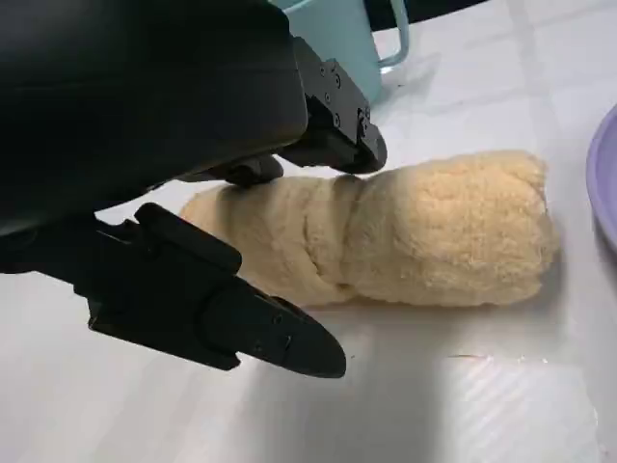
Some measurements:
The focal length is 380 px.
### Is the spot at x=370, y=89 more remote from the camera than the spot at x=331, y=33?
yes

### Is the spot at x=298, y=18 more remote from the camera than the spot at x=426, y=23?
no

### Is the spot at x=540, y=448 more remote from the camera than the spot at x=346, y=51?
no

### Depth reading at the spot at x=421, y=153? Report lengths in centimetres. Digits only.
26.0

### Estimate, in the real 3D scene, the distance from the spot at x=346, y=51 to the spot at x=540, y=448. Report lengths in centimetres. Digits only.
26.3

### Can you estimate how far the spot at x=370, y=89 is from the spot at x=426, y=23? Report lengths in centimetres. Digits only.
16.2

